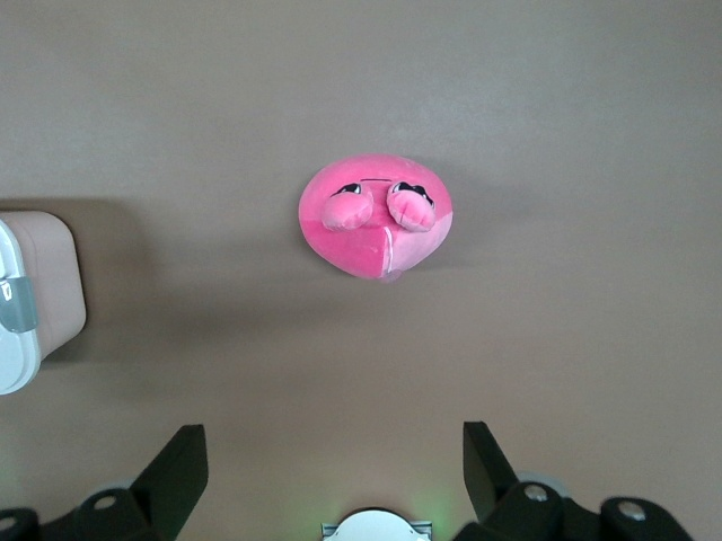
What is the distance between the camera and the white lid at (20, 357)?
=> Around 506 millimeters.
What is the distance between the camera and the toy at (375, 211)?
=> Around 458 millimeters.
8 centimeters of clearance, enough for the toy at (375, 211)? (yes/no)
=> No.
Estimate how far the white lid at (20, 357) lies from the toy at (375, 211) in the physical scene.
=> Around 447 millimeters.
